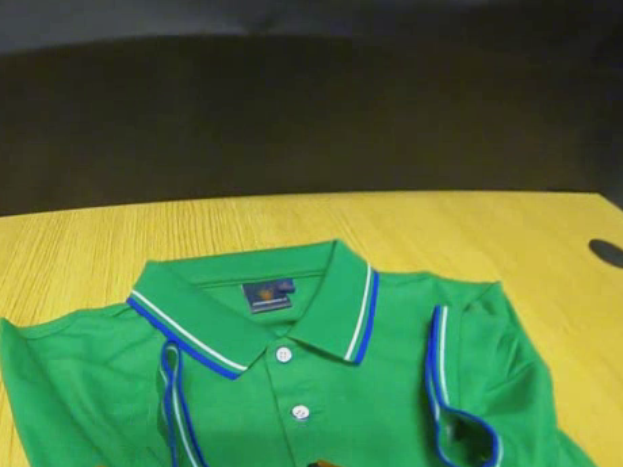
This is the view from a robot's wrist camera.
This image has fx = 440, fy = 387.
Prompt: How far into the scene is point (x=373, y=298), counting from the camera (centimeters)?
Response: 31.2 cm

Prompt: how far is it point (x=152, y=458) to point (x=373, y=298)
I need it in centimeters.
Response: 19.5 cm

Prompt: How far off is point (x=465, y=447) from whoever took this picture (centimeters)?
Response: 22.0 cm

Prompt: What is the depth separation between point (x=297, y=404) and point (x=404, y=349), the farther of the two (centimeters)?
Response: 4.9 cm

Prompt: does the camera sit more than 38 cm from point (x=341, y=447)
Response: No

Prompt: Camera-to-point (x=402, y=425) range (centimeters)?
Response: 23.8 cm

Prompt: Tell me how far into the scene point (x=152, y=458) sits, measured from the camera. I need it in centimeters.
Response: 19.1 cm

